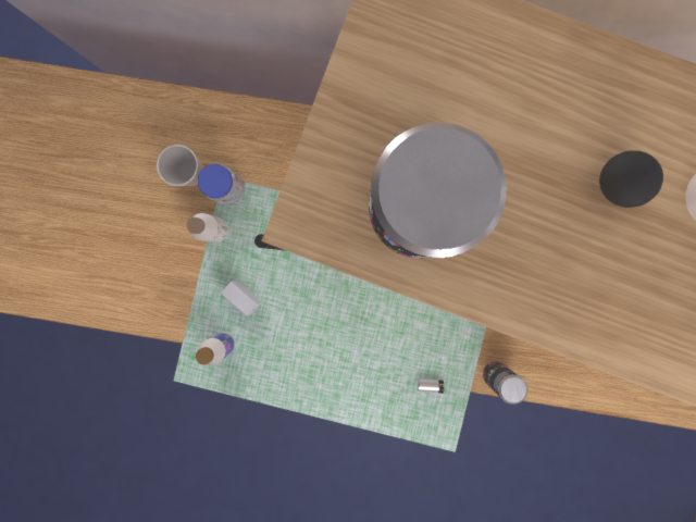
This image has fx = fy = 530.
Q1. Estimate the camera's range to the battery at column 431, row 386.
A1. 41.9 inches

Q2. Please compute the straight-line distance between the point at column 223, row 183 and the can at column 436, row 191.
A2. 30.1 inches

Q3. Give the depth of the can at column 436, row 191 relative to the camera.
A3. 11.3 inches

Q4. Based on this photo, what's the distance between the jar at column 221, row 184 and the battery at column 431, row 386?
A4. 22.3 inches

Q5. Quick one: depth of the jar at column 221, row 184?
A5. 39.0 inches

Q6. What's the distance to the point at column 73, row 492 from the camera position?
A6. 75.9 inches

